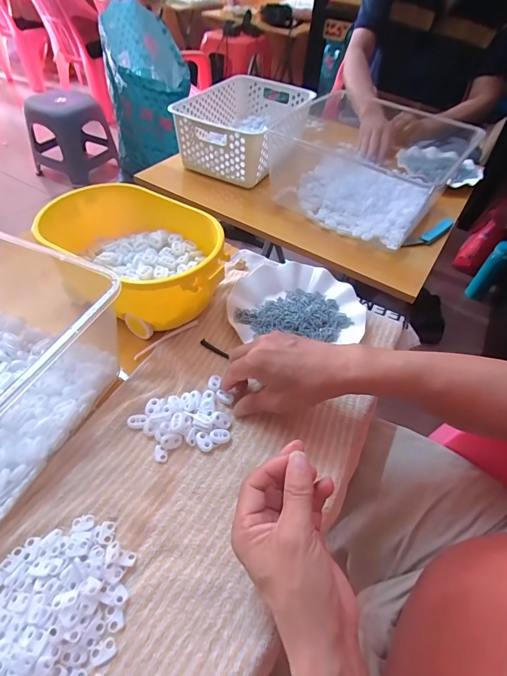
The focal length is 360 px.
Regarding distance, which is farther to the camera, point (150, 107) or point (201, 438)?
point (150, 107)

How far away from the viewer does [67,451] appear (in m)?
0.36

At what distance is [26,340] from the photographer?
0.43 metres

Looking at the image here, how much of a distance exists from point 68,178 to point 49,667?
1.83 m

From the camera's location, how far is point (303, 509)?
0.26 metres

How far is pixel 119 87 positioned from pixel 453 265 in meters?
1.31

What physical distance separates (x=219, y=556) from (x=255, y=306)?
30.5 centimetres

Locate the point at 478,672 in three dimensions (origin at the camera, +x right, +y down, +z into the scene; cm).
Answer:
(14.6, 21.7, 23.4)

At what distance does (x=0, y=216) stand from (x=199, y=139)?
142.8 cm

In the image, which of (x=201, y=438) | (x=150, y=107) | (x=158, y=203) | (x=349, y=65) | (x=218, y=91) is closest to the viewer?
(x=201, y=438)

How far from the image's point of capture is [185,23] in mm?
1987

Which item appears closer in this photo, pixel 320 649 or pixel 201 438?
pixel 320 649

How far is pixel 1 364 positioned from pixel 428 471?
501 mm

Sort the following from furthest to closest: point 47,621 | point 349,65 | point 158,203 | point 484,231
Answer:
point 484,231 > point 349,65 > point 158,203 > point 47,621

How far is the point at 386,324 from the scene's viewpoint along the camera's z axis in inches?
20.31

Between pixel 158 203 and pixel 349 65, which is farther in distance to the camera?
pixel 349 65

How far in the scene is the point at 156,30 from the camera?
44.48 inches

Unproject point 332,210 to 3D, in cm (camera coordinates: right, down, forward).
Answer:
(15.3, -24.7, 69.7)

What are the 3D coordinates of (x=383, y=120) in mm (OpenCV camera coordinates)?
(338, -566, 937)

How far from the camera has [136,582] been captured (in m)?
0.30

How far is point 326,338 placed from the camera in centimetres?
47.4

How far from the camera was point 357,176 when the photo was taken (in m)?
0.75

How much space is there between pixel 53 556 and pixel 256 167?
679mm
